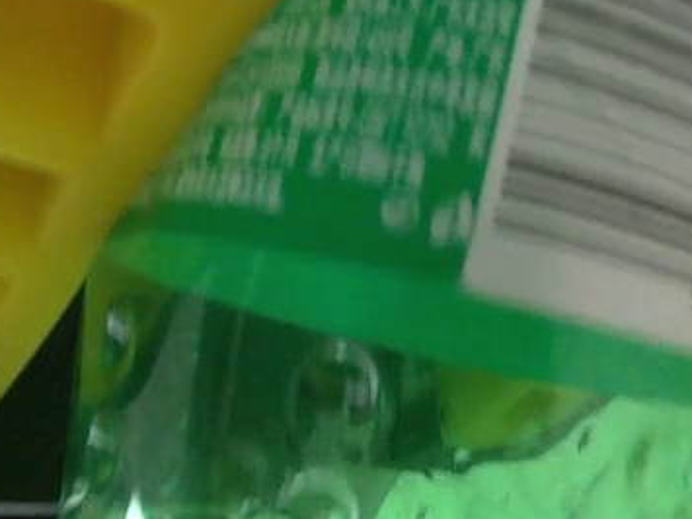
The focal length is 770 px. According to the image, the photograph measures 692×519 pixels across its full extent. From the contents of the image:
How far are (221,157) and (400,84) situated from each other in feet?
0.041

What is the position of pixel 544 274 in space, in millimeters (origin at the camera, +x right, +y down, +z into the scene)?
(11, 1, 42)

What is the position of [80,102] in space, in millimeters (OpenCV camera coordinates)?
(-15, -9, 47)

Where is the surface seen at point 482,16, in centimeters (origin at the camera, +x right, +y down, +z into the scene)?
(0.8, -1.4, 4.3)

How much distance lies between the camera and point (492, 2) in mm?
43

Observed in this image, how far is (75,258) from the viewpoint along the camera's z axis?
0.056 metres

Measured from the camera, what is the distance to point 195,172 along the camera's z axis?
50mm

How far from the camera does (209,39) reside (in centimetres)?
4.6

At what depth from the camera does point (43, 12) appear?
4.4cm

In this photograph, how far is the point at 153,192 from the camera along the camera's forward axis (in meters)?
0.052

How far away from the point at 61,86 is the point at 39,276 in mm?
15

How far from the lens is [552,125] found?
41 millimetres

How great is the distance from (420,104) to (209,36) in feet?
0.043

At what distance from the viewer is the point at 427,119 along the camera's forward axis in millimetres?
43

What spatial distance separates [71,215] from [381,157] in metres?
0.022

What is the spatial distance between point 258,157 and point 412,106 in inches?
0.40

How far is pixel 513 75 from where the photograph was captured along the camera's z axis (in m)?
0.042
